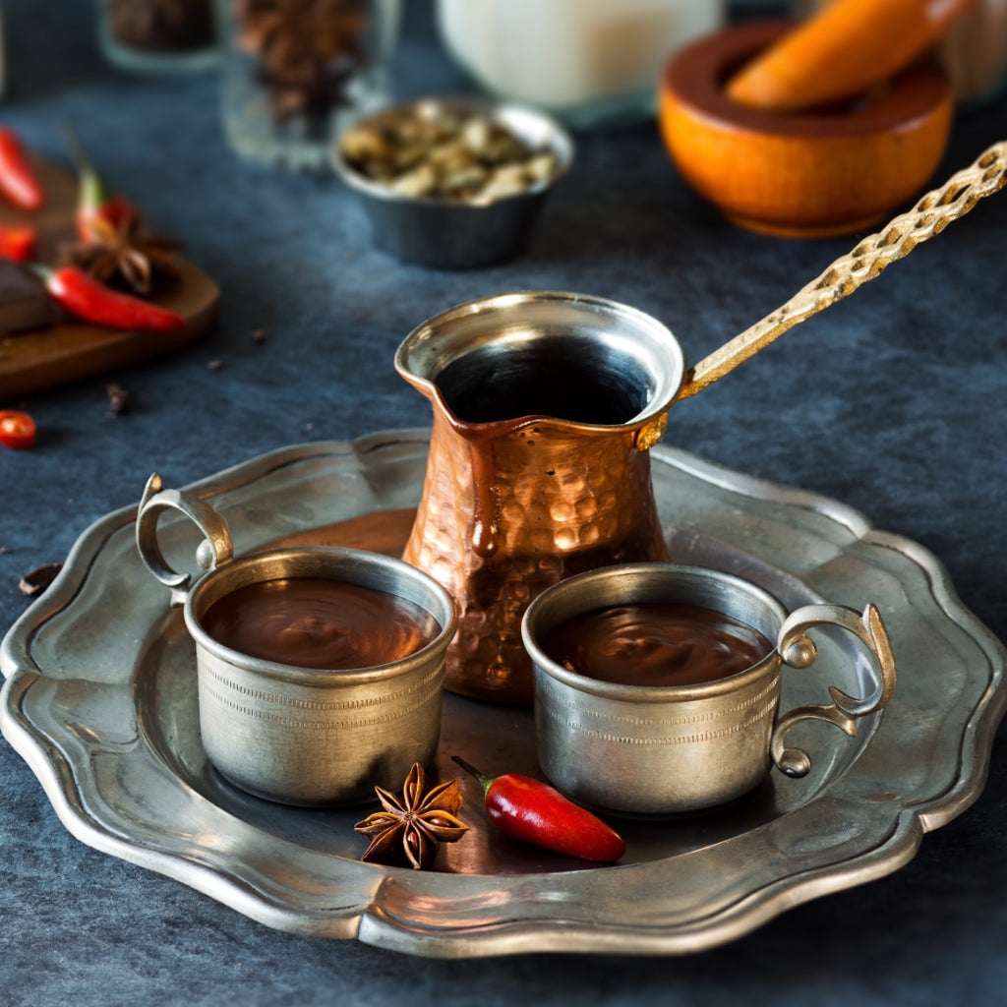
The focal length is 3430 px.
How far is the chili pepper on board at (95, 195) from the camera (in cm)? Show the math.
Opposite edges: (68, 122), (85, 245)
Actual span ≈ 4.8 cm
Span in pixels = √((85 - 68)² + (245 - 122)²) = 124 px
Depth = focal length · actual span / span in pixels = 3430 · 4.8 / 124 = 132.8 cm
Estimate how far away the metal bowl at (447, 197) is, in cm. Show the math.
Opposite edges: (333, 159), (573, 159)
Actual span ≈ 8.9 cm
Span in pixels = 573 - 333 = 240 px
Depth = focal length · actual span / span in pixels = 3430 · 8.9 / 240 = 127.2 cm
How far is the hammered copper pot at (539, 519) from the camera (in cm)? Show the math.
Opposite edges: (526, 293), (526, 703)
Actual span ≈ 11.3 cm
Span in pixels = 703 - 293 = 410 px
Depth = focal length · actual span / span in pixels = 3430 · 11.3 / 410 = 94.5 cm
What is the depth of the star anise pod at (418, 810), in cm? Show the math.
Opposite edges: (354, 827), (469, 827)
Actual span ≈ 3.0 cm
Span in pixels = 469 - 354 = 115 px
Depth = focal length · actual span / span in pixels = 3430 · 3.0 / 115 = 89.5 cm
